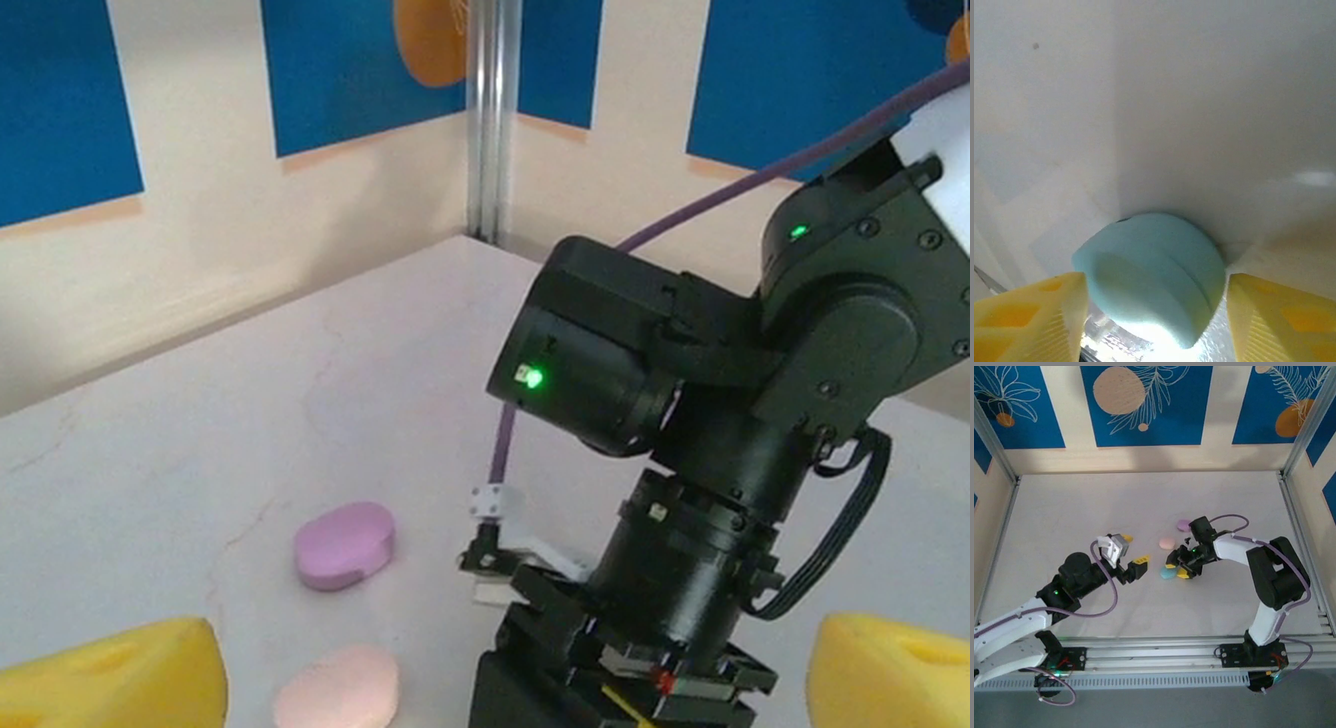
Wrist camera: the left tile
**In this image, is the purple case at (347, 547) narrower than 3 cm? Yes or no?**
no

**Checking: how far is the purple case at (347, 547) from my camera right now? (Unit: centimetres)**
~43.4 cm

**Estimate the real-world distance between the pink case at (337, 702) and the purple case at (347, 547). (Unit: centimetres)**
~9.7 cm

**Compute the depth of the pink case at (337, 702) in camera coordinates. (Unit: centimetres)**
~35.3 cm

